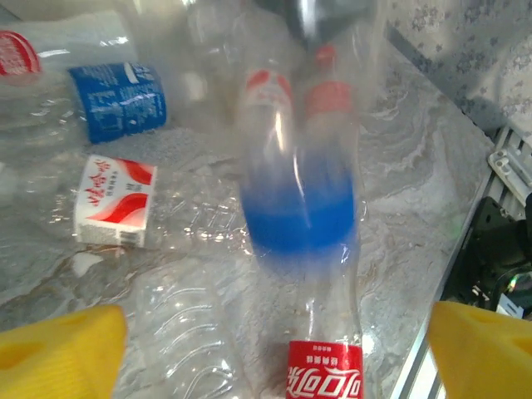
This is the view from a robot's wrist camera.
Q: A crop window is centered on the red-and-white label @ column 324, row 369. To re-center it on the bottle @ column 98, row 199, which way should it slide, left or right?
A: left
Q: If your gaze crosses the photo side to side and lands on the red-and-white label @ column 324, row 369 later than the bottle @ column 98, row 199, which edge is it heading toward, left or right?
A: right
